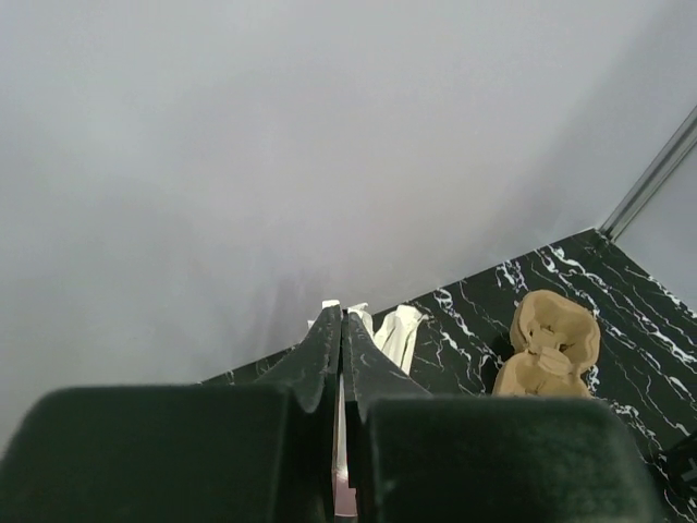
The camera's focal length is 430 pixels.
Q: Next: depth of the spot at 326,37 minus depth of the spot at 573,493.
A: around 249 mm
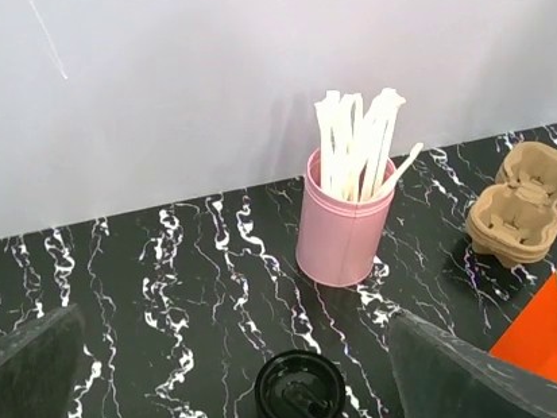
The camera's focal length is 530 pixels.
Q: Next: depth of the spot at 236,260 minus depth of the spot at 382,189.
A: around 108 mm
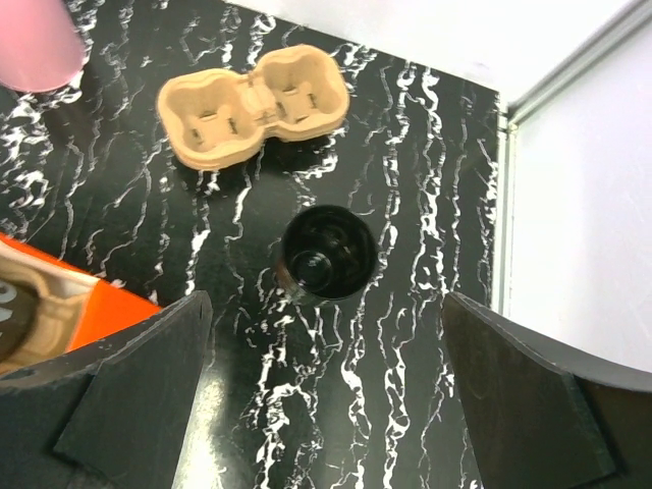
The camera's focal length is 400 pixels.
Q: Next: depth of the spot at 506,140 minus depth of the spot at 111,99.
A: around 136 mm
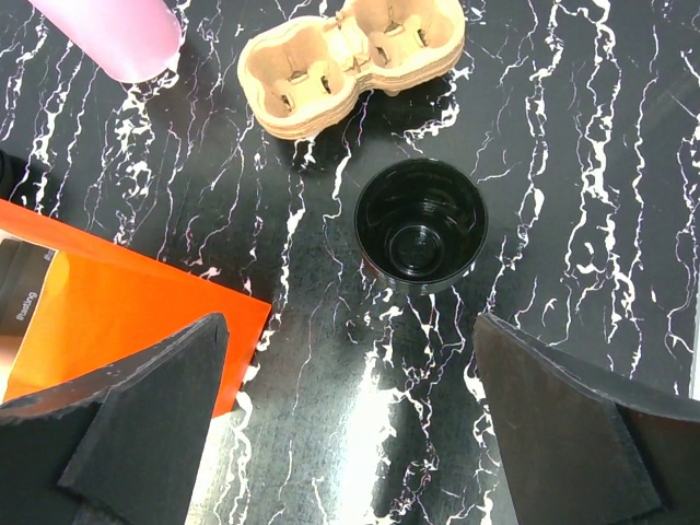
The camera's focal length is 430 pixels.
Q: Next: depth of the spot at 381,153 minus depth of the spot at 451,444.
A: around 61 mm
